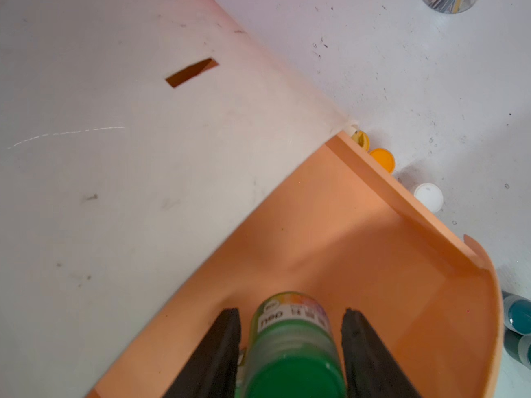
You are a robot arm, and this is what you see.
**Question:** How far is the chest located at 86,121 beyond where the jaws currently end, along the gripper axis?
**Answer:** Roughly 3.6 centimeters ahead of the tips.

**Question:** Is the chest located at 86,121 sitting left or right of the fingertips?
**Answer:** The answer is left.

**Question:** Relative to my fingertips, how far to the side is the upright green can located at 293,388?
**Answer:** Looks like 0.1 centimeters to the right.

